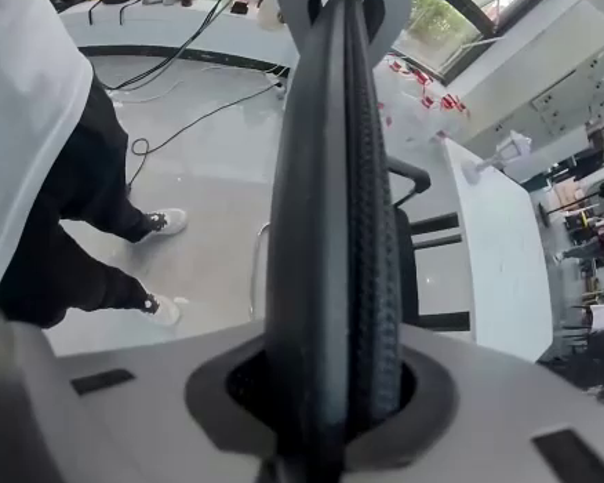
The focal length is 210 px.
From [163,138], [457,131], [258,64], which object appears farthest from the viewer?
[457,131]

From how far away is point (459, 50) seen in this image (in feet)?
3.42

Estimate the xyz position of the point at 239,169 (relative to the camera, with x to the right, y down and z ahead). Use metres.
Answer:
(-0.337, -0.372, 1.036)

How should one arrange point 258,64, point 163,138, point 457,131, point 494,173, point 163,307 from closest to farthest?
1. point 494,173
2. point 163,307
3. point 163,138
4. point 258,64
5. point 457,131

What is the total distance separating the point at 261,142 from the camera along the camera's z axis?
1095 millimetres

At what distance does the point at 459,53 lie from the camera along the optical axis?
106.7 centimetres

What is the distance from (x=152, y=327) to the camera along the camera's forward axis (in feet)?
2.65

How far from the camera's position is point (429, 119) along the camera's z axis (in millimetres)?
1032

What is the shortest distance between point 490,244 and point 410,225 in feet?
1.15

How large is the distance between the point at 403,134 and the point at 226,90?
1204 mm

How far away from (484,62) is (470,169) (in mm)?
1697

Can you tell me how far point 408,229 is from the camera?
0.74m

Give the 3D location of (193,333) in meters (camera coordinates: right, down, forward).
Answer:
(-0.475, 0.409, 0.858)

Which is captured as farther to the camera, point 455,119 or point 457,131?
point 457,131

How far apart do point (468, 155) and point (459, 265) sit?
1.26 m

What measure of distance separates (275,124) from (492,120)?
1613 mm

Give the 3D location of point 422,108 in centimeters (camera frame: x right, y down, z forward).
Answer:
(74.6, -81.7, 99.6)

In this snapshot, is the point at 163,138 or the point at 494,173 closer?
the point at 494,173

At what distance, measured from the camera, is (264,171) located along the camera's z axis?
42.18 inches

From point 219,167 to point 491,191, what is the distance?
3.850 feet

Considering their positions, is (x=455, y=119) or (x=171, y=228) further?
(x=455, y=119)

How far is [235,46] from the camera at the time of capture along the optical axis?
98.3 cm

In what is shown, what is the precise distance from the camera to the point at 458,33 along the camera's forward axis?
2.992ft
